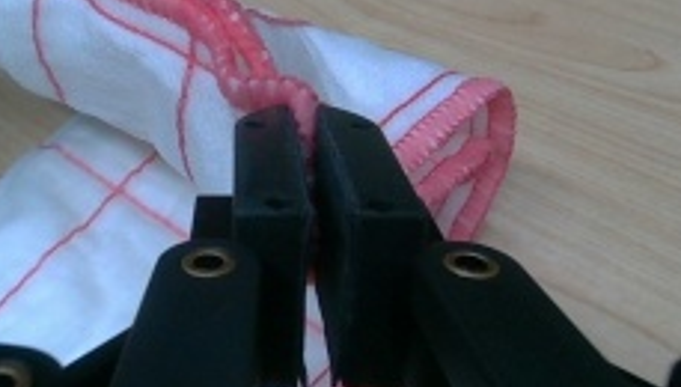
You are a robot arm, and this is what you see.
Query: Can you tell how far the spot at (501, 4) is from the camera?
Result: 0.255m
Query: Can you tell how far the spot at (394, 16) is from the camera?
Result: 0.254m
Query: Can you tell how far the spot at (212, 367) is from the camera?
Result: 0.056m
